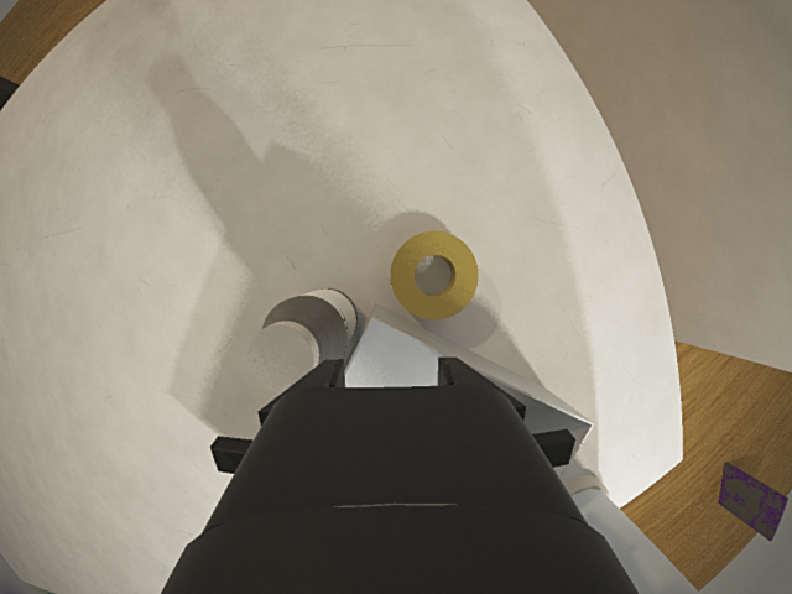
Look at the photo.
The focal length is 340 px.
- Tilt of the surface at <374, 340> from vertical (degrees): 90
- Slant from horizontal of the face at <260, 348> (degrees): 0
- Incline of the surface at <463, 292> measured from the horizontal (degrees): 0
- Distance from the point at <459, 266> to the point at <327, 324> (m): 0.13
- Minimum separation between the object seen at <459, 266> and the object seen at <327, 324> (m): 0.03
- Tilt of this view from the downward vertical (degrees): 5
